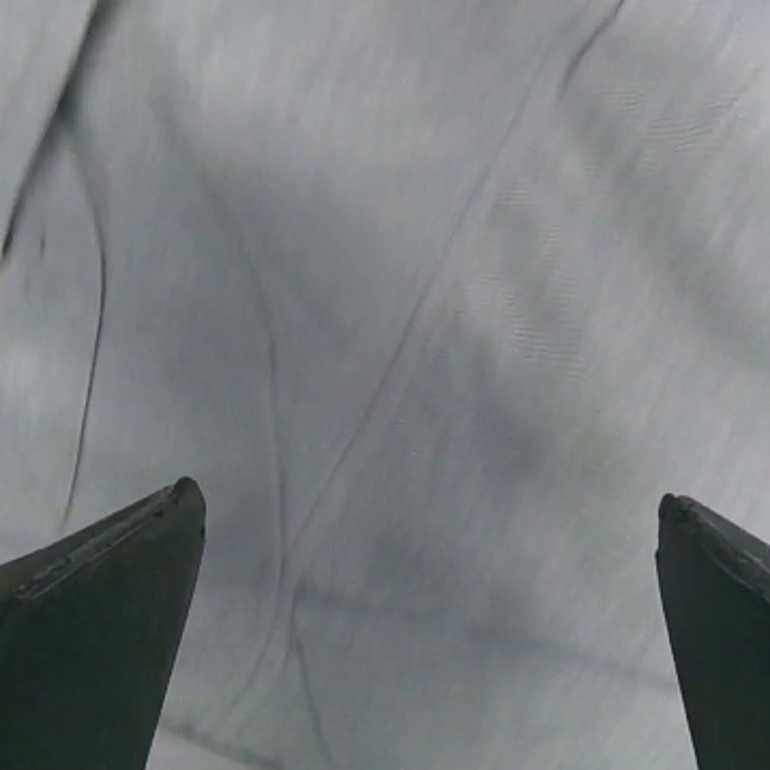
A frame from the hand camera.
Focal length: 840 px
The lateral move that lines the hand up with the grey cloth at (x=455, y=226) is 4 millimetres right.
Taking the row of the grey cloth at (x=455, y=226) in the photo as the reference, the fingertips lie below it.
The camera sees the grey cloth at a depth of 191 millimetres.
